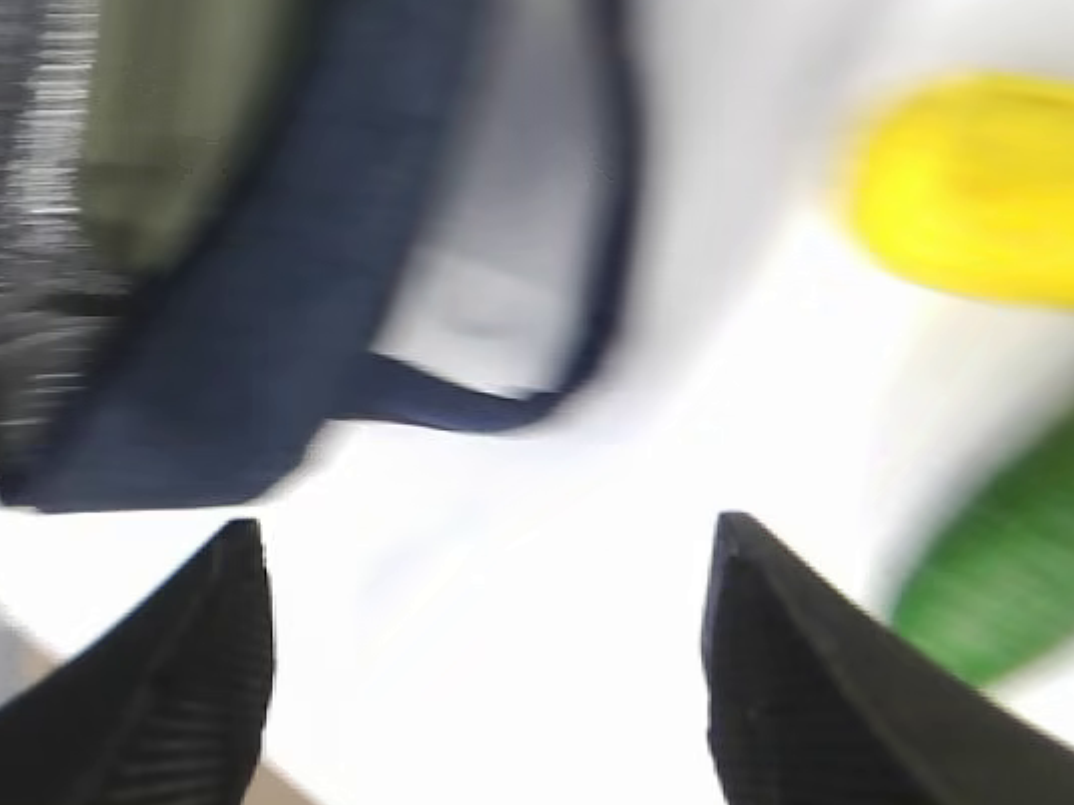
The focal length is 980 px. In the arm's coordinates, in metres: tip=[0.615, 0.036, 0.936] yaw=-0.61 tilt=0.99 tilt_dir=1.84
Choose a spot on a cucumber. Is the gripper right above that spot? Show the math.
Cucumber: at (1026, 535)
Where the gripper would land: (993, 548)
Error right in the picture ~ 0.007 m
Error up in the picture ~ 0.002 m
Picture right, in the arm's axes = (cos(yaw), sin(yaw)) = (cos(-0.61), sin(-0.61)) = (0.820, -0.573)
Picture up, in the arm's axes = (-sin(yaw), cos(yaw)) = (0.573, 0.820)
Move = error right * picture right + error up * picture up = 0.007 * (0.820, -0.573) + 0.002 * (0.573, 0.820) = (0.007, -0.002) m
Goal = tip + move = (0.615, 0.036) + (0.007, -0.002) = (0.622, 0.034) m
Length of the move = sqrt(0.007**2 + (-0.002)**2) = 0.007 m
Lined up (within 0.02 m)? 0.007 < 0.02, so yes
